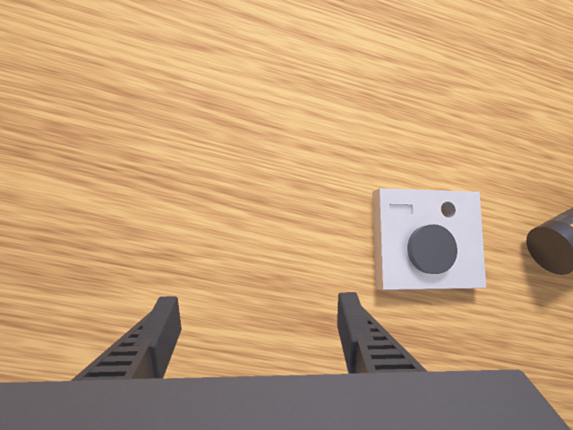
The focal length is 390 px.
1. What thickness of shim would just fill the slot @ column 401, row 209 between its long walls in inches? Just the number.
0.3
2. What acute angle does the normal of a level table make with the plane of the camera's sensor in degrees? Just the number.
77
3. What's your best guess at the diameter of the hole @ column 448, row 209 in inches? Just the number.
0.6
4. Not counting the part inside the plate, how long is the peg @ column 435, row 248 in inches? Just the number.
0.3
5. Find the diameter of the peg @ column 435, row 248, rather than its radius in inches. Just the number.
1.7
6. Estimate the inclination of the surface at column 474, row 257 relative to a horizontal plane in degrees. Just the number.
0
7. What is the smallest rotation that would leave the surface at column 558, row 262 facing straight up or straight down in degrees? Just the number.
90
